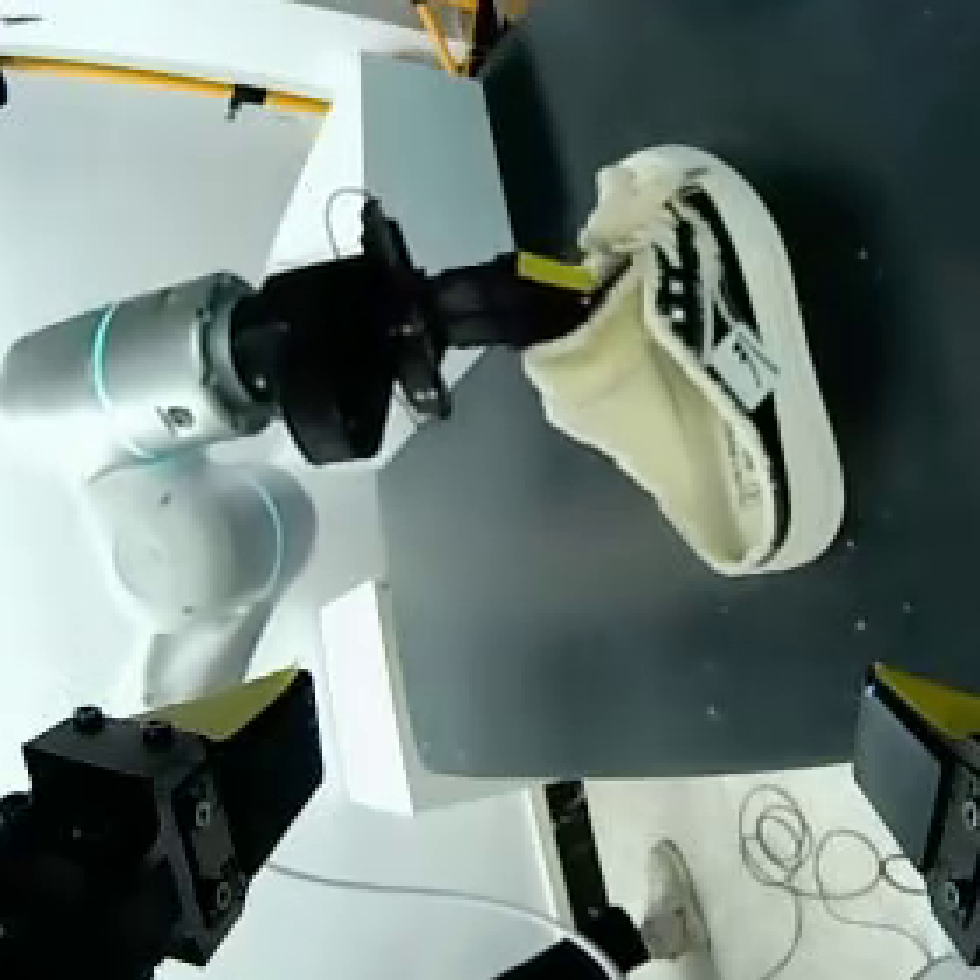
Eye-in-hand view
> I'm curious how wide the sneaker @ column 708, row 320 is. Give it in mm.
Somewhere near 138mm.
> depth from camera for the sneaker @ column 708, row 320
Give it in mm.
Around 352mm.
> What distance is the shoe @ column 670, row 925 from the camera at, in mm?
About 1419mm from the camera.
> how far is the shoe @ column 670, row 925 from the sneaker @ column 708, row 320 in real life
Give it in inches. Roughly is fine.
Approximately 64in.
